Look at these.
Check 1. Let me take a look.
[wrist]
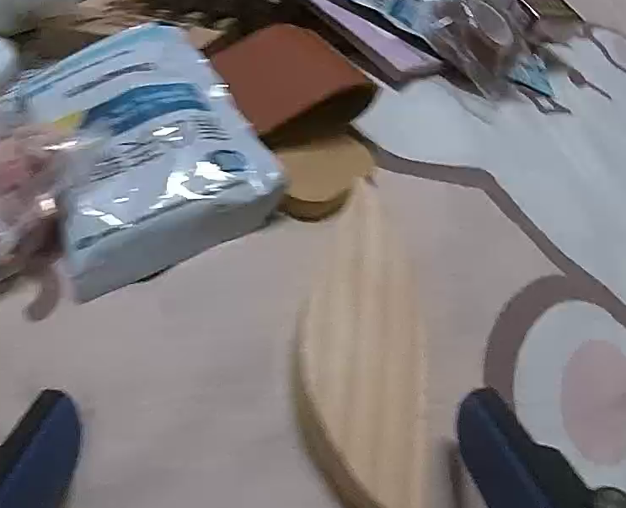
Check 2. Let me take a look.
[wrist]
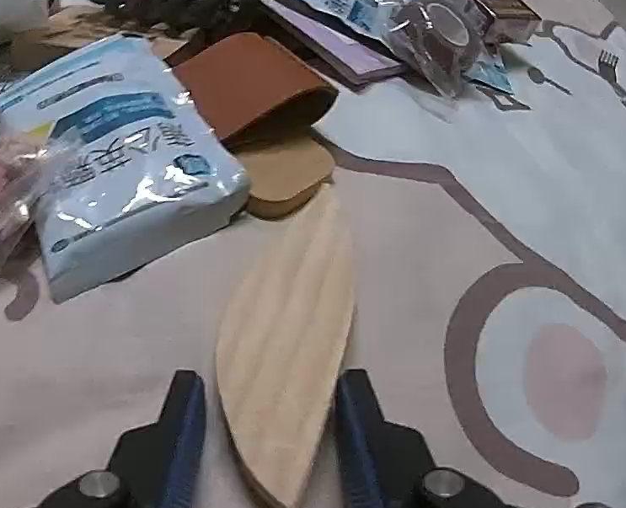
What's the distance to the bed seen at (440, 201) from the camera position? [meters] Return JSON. {"answer_m": 0.196}
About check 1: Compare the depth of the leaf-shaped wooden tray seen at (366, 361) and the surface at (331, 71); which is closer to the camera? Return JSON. {"answer": "leaf-shaped wooden tray seen at (366, 361)"}
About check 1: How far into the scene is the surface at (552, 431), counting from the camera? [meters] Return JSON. {"answer_m": 0.134}
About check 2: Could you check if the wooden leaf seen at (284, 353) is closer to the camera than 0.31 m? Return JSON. {"answer": true}
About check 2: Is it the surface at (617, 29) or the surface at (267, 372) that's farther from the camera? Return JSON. {"answer": "surface at (617, 29)"}
